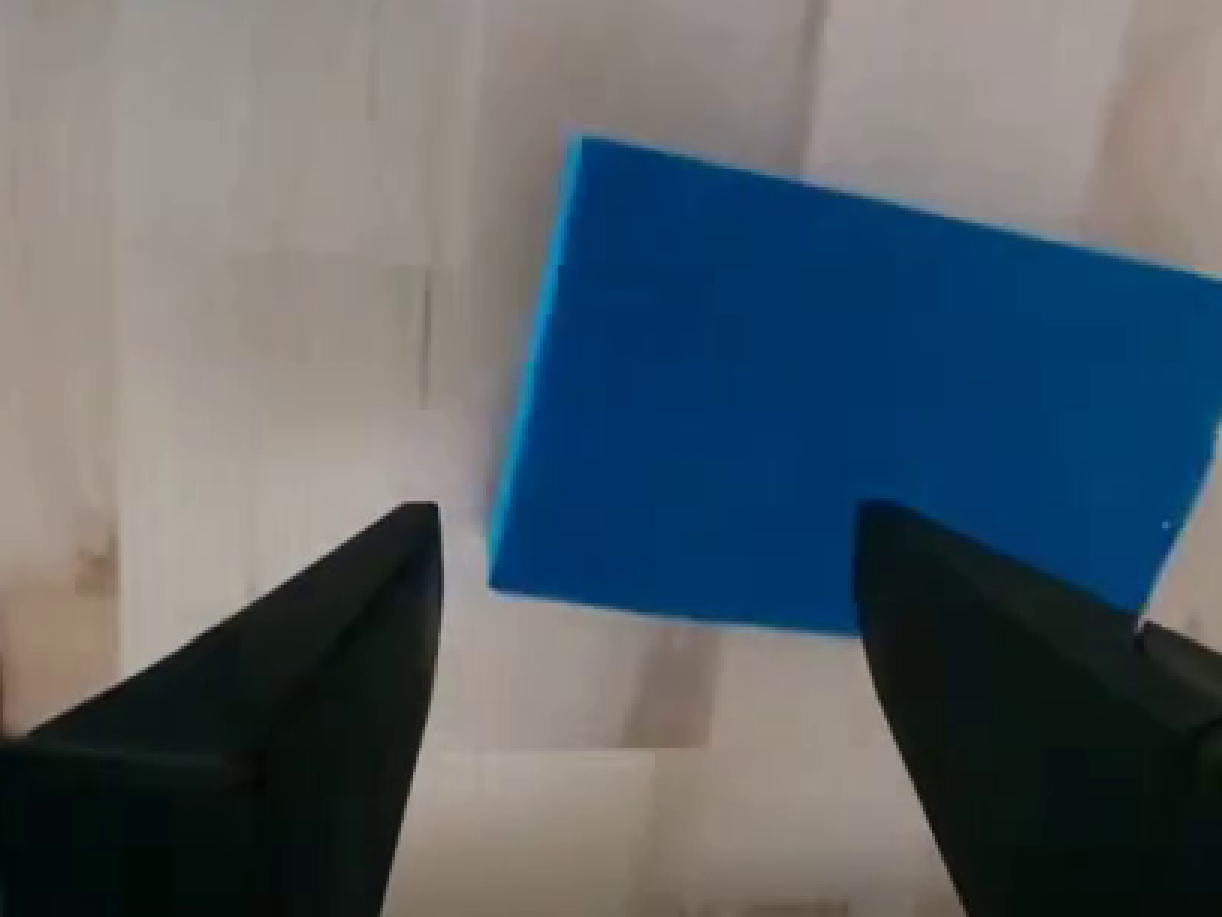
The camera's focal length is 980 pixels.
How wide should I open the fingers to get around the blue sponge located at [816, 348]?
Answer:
approximately 6.4 cm
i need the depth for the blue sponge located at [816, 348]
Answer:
approximately 13.5 cm
